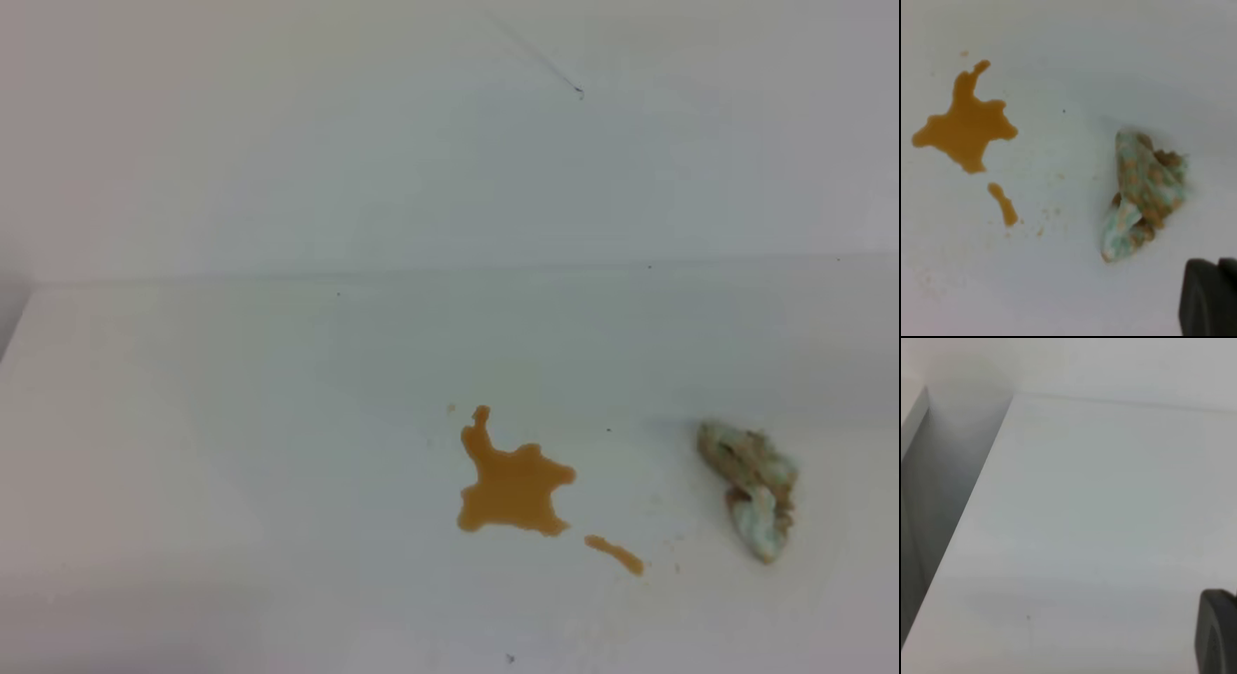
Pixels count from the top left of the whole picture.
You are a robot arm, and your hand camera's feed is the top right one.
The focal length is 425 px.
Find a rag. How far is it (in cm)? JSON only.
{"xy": [1142, 192], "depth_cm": 36.5}
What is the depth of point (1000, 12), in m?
0.485
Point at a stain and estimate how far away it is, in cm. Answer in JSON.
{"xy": [966, 126], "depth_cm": 43.2}
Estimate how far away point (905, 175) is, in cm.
41.4
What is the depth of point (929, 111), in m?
0.438
